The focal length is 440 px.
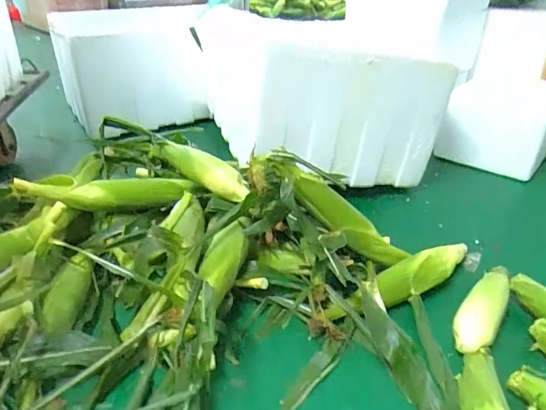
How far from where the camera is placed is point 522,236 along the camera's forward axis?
1.06 meters

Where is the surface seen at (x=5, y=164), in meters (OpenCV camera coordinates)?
(-0.664, -0.100, 1.102)

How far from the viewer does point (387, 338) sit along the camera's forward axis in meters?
0.57

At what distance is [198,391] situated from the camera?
51.3 cm

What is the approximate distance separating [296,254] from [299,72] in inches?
19.92

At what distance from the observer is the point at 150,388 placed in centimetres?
55.8

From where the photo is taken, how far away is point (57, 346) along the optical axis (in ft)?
1.94

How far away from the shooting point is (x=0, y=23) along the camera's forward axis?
1043mm

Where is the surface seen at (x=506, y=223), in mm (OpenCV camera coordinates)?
(568, 46, 1079)

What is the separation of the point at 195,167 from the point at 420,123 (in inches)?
20.19

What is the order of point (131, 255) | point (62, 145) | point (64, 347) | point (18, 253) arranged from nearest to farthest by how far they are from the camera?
point (64, 347), point (18, 253), point (131, 255), point (62, 145)

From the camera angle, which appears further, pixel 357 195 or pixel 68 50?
pixel 68 50

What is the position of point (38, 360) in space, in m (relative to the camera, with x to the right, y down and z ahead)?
(-0.300, 0.200, 0.569)

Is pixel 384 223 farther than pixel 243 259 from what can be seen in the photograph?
Yes

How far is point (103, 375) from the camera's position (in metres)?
0.59

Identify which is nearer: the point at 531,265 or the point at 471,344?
the point at 471,344

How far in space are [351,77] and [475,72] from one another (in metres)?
0.62

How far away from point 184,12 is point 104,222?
65.8 cm

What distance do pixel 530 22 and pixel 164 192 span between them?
119.5cm

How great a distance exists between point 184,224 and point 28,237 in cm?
23.7

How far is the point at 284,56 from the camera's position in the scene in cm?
99.2

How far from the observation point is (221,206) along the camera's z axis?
2.456 feet

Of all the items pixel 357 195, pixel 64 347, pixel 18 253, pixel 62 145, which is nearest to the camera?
pixel 64 347
